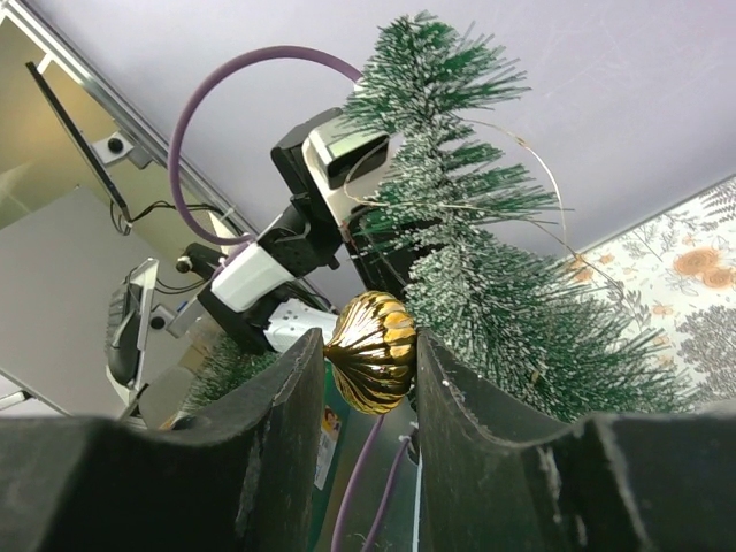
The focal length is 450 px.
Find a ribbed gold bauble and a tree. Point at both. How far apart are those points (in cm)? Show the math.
Ribbed gold bauble: at (372, 347), depth: about 13.6 cm
Tree: at (507, 305), depth: about 18.7 cm
Gap across the image: about 5.7 cm
Depth gap = 18.7 - 13.6 = 5.1 cm
Total distance = sqrt(gap across the image^2 + depth gap^2) = sqrt(5.7^2 + 5.1^2) = 7.6 cm
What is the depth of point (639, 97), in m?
0.620
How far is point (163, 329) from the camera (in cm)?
78.9
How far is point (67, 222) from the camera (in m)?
2.266
